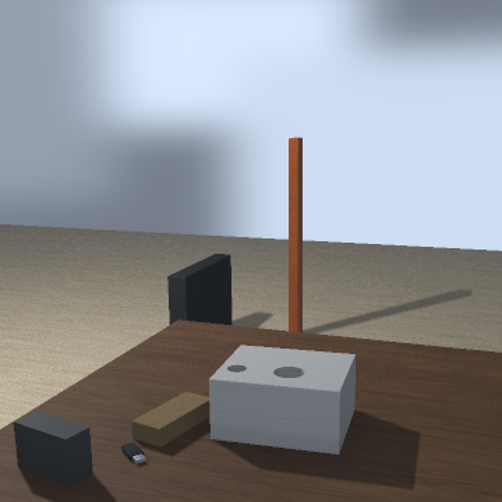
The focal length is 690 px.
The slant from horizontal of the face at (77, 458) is 90°.
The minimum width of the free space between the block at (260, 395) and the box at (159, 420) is 20mm.
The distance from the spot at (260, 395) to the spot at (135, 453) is 161mm.
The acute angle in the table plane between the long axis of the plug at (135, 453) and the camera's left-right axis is 59°.
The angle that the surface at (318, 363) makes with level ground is 0°.
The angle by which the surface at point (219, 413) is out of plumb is 0°.
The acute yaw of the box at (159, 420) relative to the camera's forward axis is 33°.
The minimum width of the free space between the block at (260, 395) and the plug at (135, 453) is 88mm.
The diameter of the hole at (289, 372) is 40mm.
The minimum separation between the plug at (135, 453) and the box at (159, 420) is 16mm.
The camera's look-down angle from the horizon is 11°.
